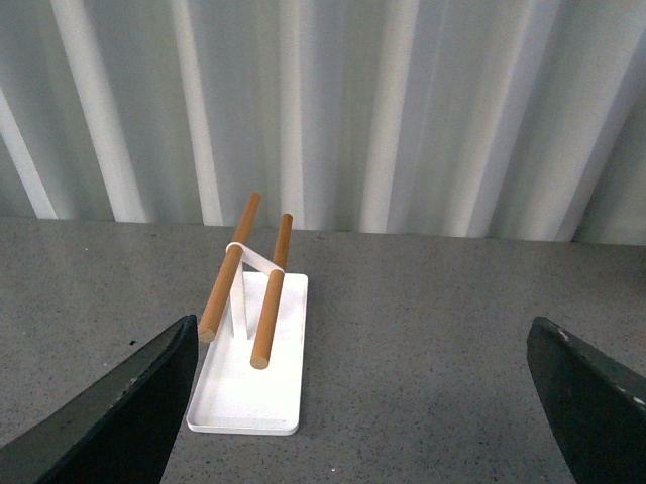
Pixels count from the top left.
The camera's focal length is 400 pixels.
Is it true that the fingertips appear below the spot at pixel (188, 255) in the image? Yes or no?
yes

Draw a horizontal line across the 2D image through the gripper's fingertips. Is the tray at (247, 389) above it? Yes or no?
no

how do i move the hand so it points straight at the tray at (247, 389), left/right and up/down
left: 87 millimetres; down: 272 millimetres

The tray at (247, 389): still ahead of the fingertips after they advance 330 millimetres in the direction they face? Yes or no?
no

